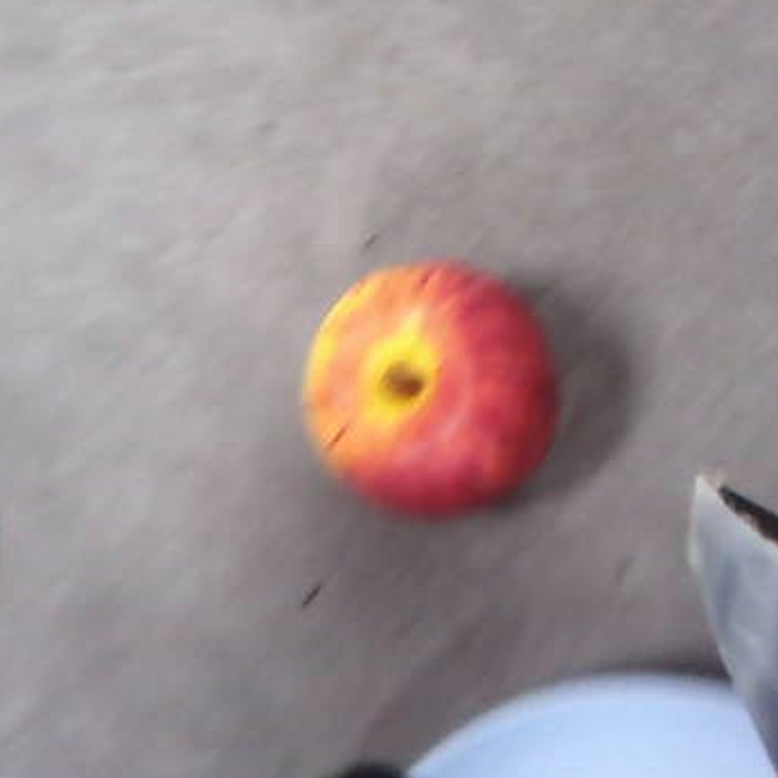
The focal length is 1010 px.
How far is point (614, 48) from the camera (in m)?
0.36
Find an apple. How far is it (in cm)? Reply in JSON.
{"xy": [431, 384], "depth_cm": 28.9}
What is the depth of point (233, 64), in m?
0.42
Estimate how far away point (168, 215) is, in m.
0.41
